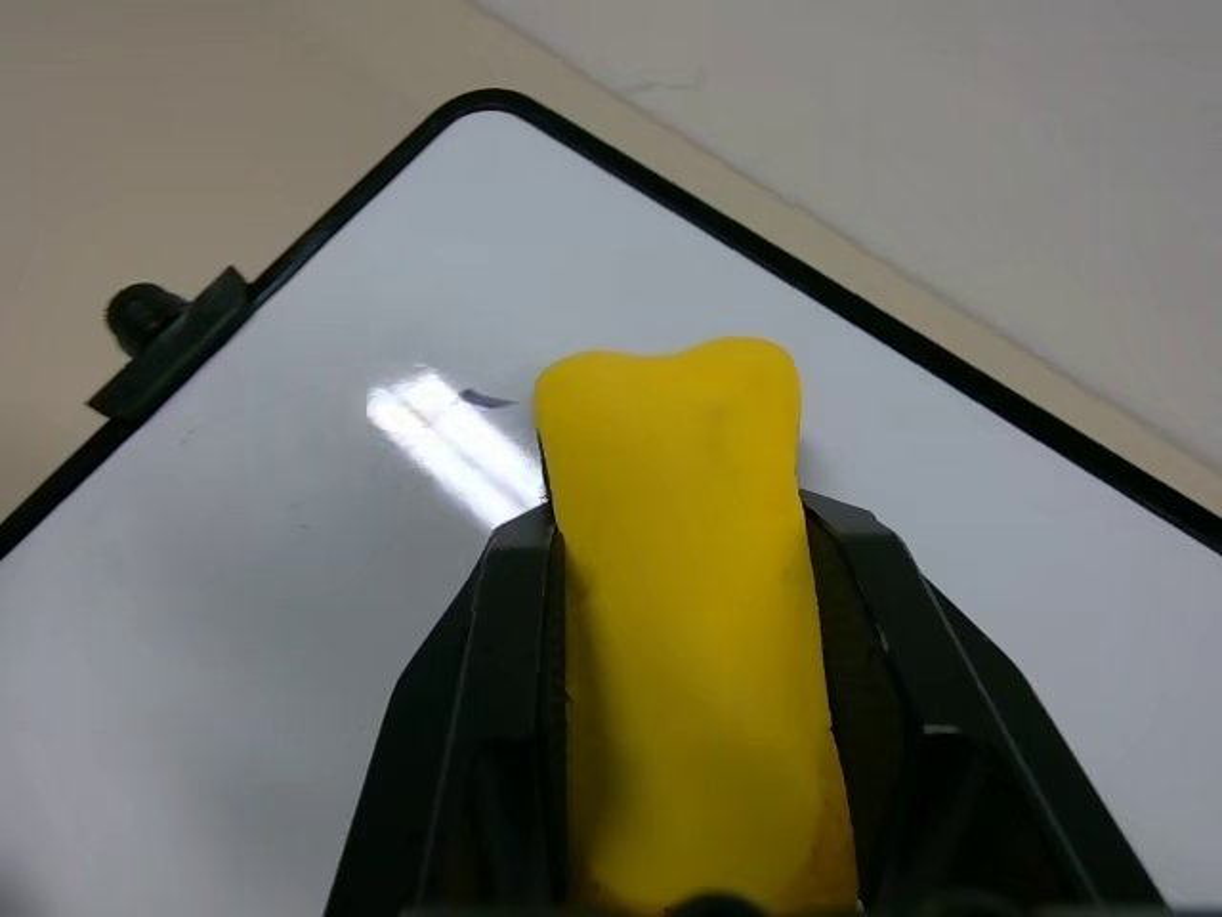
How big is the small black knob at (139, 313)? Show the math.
Actual span ≈ 1.1 cm
Edge pixels: (115, 336), (164, 291)
Span in the image = √((164 − 115)² + (336 − 291)²) = 67 px
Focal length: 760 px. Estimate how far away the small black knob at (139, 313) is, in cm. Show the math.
Depth = focal length × actual span / span in the image = 760 × 1.1 / 67 = 12.5 cm
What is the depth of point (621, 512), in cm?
9.1
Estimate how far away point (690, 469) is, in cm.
9.3
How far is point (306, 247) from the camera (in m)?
0.131
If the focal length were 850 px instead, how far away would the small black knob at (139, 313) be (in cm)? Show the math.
Depth = focal length × actual span / span in the image = 850 × 1.1 / 67 = 14.0 cm
